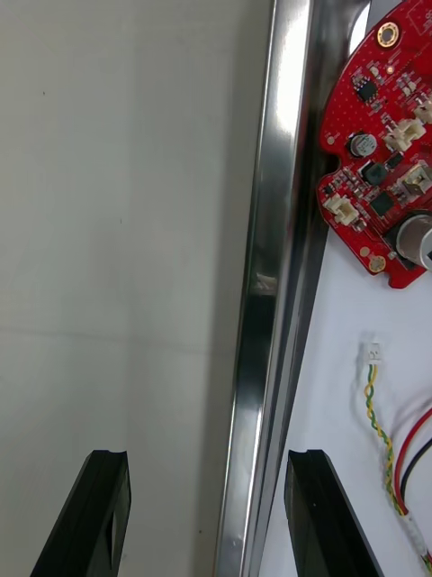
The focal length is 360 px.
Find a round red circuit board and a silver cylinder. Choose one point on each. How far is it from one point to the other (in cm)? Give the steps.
Round red circuit board: at (393, 96), depth ≈ 10.5 cm
Silver cylinder: at (414, 239), depth ≈ 11.0 cm
Offset in the image plane ≈ 4.3 cm
Depth offset = 11.0 - 10.5 = 0.5 cm
Distance = sqrt(offset in the image plane^2 + depth offset^2) = sqrt(4.3^2 + 0.5^2) = 4.3 cm
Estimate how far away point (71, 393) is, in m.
0.16
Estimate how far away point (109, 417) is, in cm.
15.8
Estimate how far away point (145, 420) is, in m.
0.16
